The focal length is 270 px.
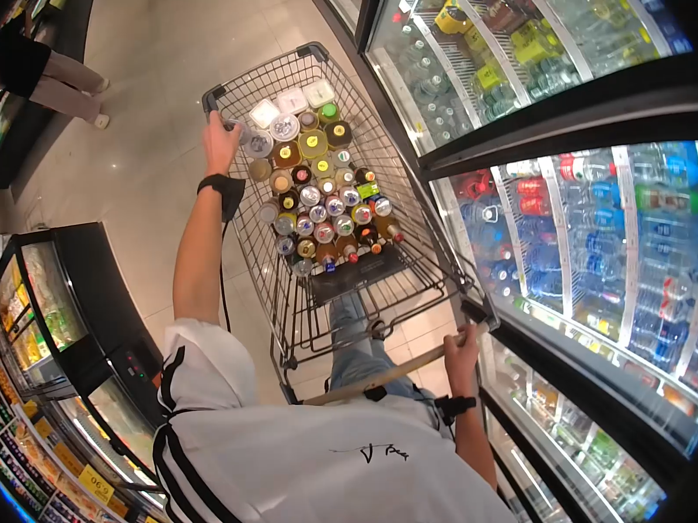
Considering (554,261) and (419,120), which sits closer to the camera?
(554,261)

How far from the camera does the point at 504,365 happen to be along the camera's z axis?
1.137 metres

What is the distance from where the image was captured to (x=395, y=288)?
124.6 cm

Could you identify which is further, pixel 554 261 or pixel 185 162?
pixel 185 162

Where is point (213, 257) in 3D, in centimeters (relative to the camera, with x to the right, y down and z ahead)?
(-19.9, -0.5, 36.1)

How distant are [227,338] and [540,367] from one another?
0.832 m

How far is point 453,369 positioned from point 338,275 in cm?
42.5

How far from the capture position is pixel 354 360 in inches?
27.90

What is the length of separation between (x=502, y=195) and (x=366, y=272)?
1.865ft

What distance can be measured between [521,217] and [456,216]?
28.4 centimetres

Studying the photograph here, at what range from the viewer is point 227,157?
417 mm

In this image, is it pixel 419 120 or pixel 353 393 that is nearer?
pixel 353 393

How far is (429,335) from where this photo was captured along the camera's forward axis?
58.88 inches

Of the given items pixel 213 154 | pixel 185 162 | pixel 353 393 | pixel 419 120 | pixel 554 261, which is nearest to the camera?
pixel 213 154

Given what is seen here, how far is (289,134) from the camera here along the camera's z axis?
67.4 centimetres

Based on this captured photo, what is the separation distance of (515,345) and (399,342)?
2.741 ft

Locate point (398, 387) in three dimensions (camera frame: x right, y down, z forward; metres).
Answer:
(0.117, 0.294, 0.571)

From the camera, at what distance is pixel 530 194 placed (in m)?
0.724

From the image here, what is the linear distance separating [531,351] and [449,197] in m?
0.668

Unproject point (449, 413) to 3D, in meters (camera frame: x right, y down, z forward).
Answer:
(0.213, 0.320, 0.469)

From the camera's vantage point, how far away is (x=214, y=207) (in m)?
0.380

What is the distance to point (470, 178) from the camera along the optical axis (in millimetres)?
1026

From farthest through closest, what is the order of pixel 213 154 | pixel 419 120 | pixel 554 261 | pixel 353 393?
pixel 419 120, pixel 554 261, pixel 353 393, pixel 213 154
